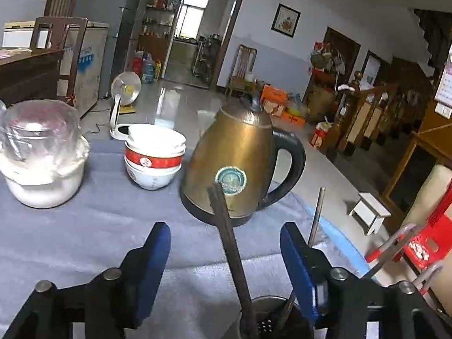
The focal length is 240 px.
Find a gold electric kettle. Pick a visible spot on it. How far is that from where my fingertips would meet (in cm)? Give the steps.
Where the fingertips would meet: at (222, 228), depth ≈ 13.1 cm
Gold electric kettle: at (235, 153), depth ≈ 39.7 cm
Ahead = object depth − fingertip depth = 39.7 − 13.1 = 26.6 cm
Right of the fingertips ≈ 2.1 cm
Down from the fingertips ≈ -5.4 cm
Straight-line distance = √(ahead² + right² + down²) = √(26.6² + 2.1² + (-5.4)²) = 27.2 cm
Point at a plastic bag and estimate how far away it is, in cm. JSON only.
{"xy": [36, 133], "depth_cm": 27.1}
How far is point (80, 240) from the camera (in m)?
0.315
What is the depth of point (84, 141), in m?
0.386
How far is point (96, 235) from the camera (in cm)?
33.5
